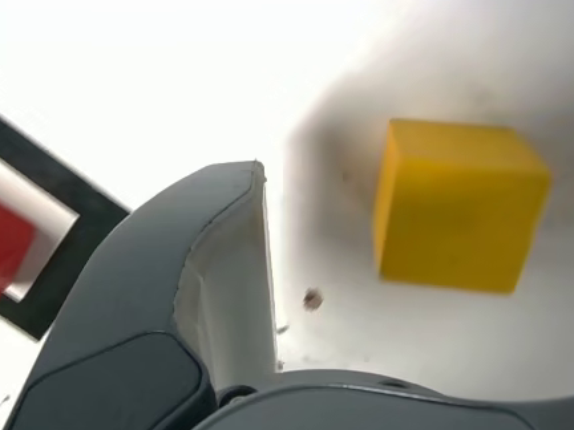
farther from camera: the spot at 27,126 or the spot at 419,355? the spot at 419,355
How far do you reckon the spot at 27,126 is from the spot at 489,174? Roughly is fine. 6 in
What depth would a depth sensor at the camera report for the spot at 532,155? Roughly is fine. 6 in
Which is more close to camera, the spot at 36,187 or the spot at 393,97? the spot at 393,97
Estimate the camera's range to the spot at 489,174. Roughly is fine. 5 in
